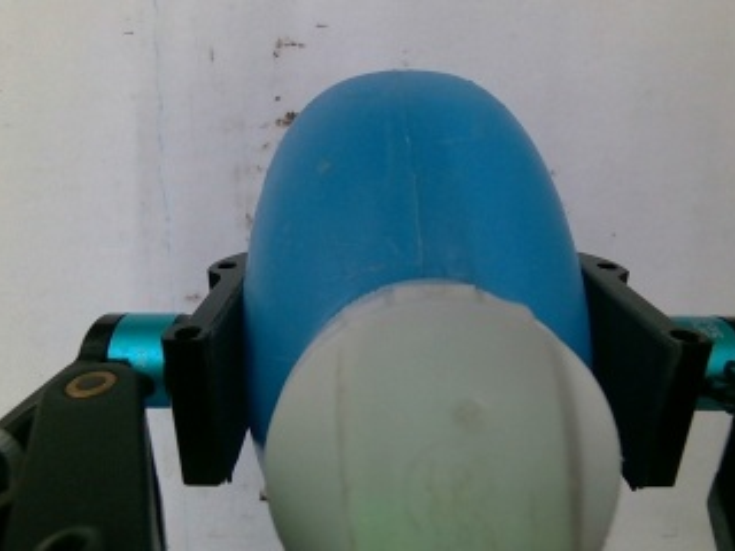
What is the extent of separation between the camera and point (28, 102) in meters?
0.227

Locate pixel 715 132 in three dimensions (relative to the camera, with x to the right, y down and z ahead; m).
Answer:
(0.159, -0.065, 0.225)

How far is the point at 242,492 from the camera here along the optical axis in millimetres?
242

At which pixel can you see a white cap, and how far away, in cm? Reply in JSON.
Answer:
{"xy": [442, 437], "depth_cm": 5.4}

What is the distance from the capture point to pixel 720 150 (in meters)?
0.226

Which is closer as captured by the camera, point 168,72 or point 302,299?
point 302,299

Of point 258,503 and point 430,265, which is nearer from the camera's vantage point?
point 430,265

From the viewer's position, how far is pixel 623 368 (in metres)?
0.085

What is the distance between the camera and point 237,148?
0.228 m

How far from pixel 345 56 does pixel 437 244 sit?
0.175m

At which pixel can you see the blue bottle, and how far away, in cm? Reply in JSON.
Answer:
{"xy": [409, 196], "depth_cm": 8.1}

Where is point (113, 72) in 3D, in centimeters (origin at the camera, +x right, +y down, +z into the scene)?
(-11.6, -9.3, 22.6)

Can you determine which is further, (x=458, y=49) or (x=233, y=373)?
(x=458, y=49)

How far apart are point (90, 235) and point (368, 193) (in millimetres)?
198

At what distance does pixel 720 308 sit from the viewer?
23.1cm

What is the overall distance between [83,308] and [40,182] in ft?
0.203

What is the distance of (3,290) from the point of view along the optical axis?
9.24 inches

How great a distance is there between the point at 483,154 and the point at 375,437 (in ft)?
0.175

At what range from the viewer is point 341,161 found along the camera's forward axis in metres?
0.085
